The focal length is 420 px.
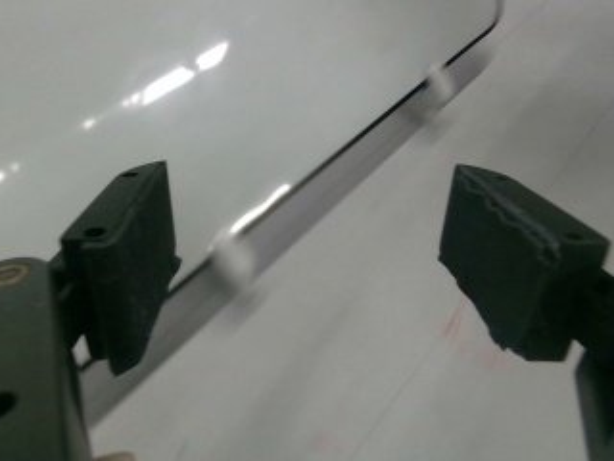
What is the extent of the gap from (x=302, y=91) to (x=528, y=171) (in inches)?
6.09

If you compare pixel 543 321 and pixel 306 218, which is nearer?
pixel 543 321

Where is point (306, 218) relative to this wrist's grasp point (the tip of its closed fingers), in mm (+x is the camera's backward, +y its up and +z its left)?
(-123, 2, 0)

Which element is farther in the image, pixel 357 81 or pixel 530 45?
pixel 530 45

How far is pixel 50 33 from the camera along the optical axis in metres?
0.149

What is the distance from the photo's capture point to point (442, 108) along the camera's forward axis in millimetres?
287

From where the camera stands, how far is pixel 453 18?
27.5 centimetres

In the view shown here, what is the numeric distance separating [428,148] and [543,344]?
203 mm

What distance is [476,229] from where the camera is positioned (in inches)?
3.84

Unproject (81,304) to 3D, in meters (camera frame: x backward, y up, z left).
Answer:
(-0.077, -0.014, 0.043)

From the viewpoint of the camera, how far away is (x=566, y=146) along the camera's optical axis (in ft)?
0.920

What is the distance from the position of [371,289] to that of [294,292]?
0.126 ft

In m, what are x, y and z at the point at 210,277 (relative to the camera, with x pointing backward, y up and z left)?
(-0.206, -0.023, 0.049)

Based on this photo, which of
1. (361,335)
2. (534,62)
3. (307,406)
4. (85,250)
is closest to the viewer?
(85,250)

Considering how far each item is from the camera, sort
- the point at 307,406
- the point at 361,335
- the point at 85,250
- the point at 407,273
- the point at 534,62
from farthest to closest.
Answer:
the point at 534,62 → the point at 407,273 → the point at 361,335 → the point at 307,406 → the point at 85,250

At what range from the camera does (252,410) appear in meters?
0.173

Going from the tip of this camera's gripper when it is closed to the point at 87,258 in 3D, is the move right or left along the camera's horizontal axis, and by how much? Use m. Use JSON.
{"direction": "left", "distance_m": 0.038}

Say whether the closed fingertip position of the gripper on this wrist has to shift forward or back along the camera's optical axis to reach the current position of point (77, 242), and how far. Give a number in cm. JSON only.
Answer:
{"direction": "back", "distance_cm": 3.4}

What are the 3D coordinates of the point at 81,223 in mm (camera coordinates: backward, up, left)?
(-77, 1, 43)

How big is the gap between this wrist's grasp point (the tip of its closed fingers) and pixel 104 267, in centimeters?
5.0

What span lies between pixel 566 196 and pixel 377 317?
0.147m

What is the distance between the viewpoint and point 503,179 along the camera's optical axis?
10.0 centimetres

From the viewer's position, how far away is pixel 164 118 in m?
0.170

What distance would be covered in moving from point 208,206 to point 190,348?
0.065m

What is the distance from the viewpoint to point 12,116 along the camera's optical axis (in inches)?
5.54

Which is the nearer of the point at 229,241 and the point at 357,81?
the point at 229,241

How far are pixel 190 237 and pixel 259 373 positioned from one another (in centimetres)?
6.7
